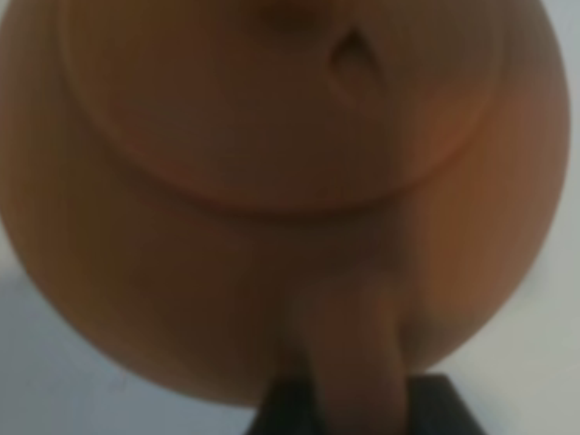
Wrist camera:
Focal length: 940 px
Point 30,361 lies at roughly 0.208 m from the camera.
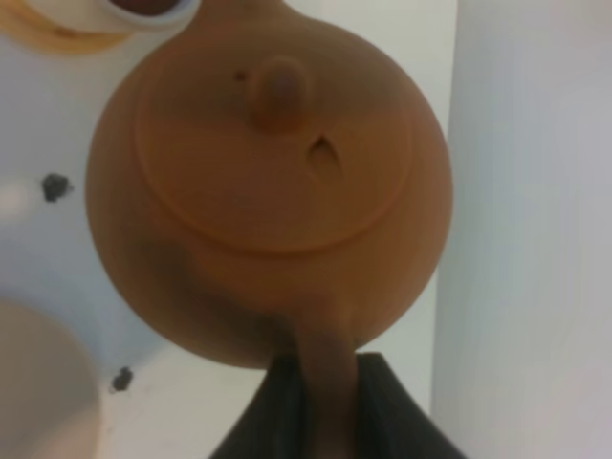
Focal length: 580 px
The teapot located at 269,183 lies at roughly 0.122 m from the camera.
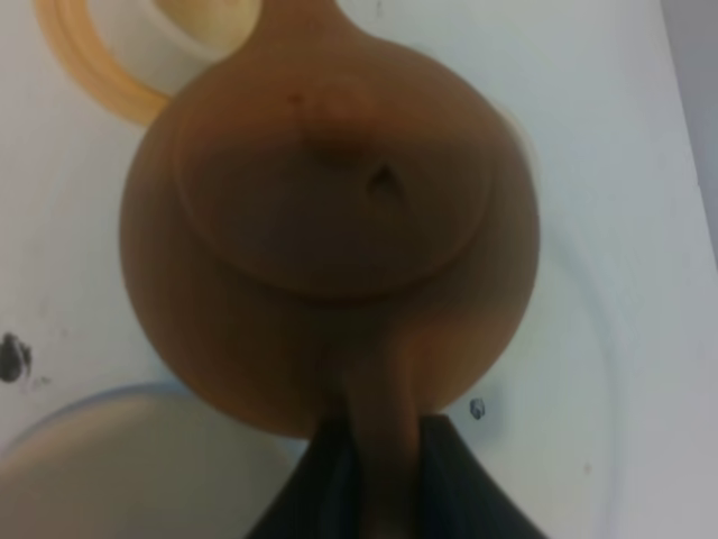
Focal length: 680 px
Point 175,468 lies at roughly 0.202 m from the camera.
